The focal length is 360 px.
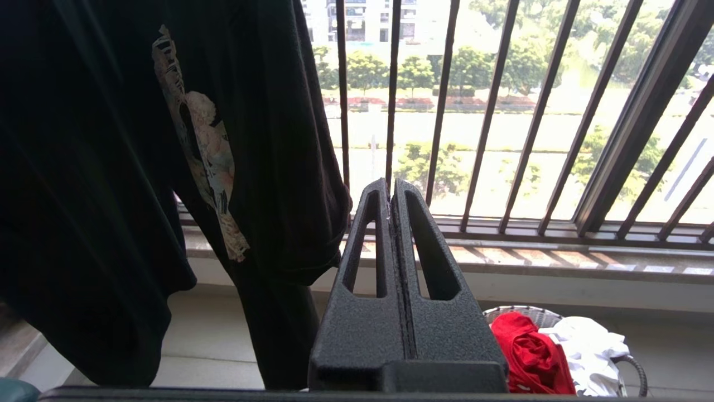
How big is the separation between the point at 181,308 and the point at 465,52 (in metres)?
1.27

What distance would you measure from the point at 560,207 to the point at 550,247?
13.4 cm

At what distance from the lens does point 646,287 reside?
1.14 metres

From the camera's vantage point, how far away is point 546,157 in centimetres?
104.6

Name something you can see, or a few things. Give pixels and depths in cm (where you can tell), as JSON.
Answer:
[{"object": "laundry basket", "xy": [535, 316]}, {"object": "red garment", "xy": [530, 352], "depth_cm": 76.4}, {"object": "white cloth", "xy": [586, 346], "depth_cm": 84.1}]

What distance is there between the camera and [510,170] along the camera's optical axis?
1082mm

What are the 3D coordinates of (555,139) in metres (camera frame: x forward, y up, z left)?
(1.008, 0.181, -0.556)

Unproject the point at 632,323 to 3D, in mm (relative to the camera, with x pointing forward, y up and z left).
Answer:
(1248, -413, -963)

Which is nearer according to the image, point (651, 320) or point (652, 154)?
point (652, 154)

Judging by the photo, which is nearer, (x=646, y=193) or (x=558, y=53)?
(x=558, y=53)

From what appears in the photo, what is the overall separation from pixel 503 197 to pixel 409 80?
1.626 ft

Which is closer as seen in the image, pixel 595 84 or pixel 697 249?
pixel 595 84

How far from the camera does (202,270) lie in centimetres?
129.5

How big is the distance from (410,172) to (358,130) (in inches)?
8.27

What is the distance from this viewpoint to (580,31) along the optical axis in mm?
825

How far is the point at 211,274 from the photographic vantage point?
1.31m

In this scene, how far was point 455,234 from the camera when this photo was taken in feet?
3.89

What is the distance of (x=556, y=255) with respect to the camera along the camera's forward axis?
1.15 m
